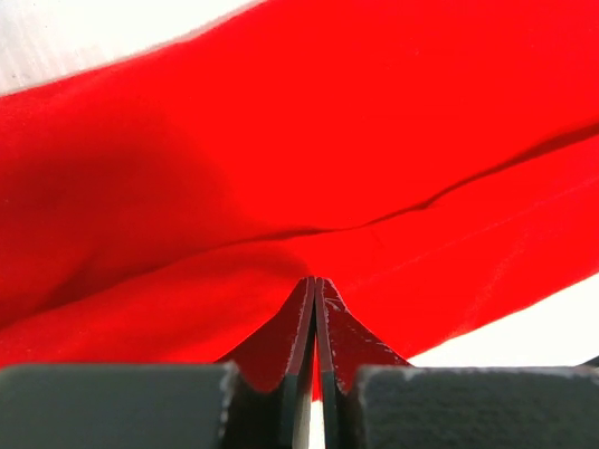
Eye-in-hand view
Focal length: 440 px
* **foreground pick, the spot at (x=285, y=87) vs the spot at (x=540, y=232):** the spot at (x=285, y=87)
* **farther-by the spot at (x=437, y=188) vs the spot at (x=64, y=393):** 14.9 cm
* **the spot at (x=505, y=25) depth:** 16.7 cm
